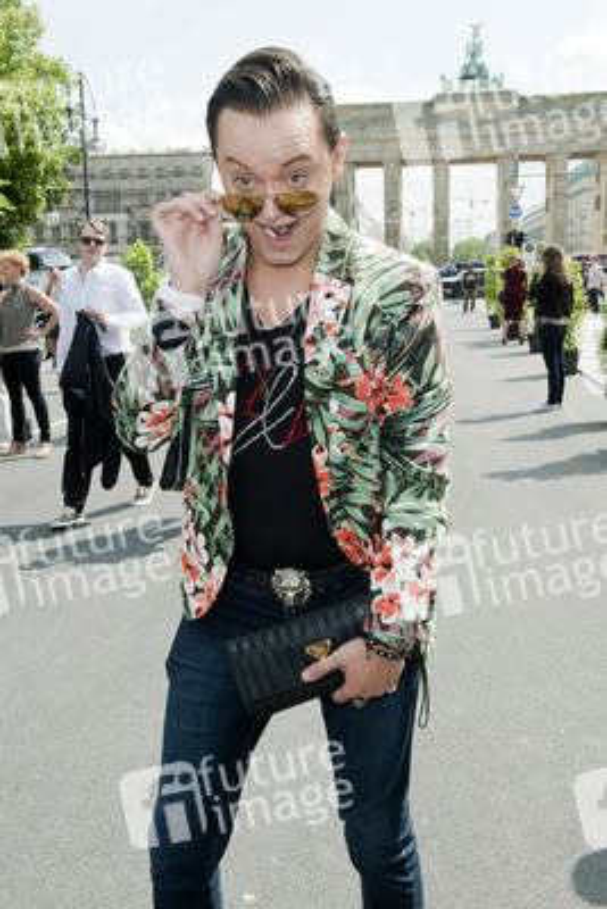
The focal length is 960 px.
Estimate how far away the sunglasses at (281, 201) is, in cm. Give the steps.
Opposite edges: (223, 207), (318, 202)
Actual size ≈ 12.5 cm
Apparent size = sqrt((318 - 223)^2 + (207 - 202)^2) = 95 px
Distance from the camera = focal length * actual size / apparent size = 960 * 12.5 / 95 = 126.3 cm
